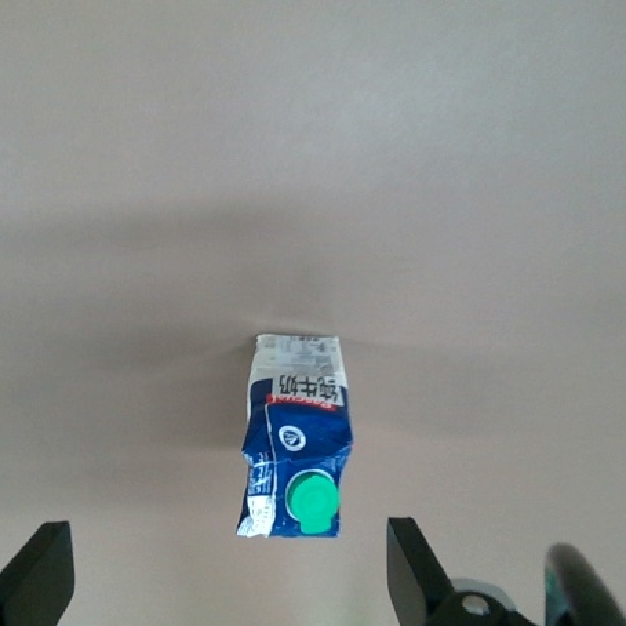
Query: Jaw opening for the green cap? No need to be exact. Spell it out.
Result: Three centimetres
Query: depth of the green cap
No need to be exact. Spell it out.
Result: Thirty-three centimetres
